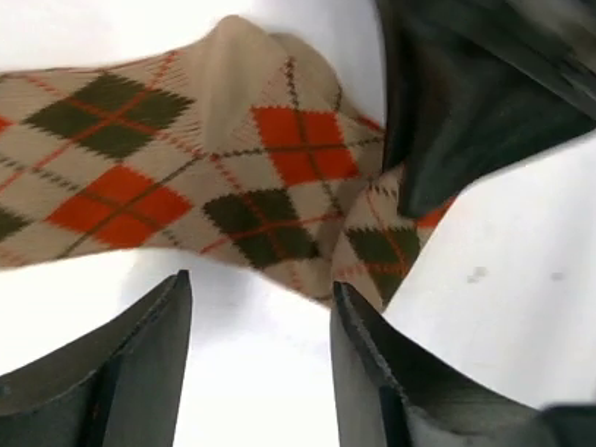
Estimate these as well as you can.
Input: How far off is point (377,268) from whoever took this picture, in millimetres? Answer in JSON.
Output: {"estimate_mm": 224}
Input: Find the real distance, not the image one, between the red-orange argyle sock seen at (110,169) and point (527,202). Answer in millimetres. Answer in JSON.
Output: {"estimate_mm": 185}
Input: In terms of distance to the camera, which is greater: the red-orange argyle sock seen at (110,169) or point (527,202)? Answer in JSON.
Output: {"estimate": "point (527,202)"}
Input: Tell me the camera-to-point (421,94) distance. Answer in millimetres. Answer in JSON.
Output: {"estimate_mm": 183}
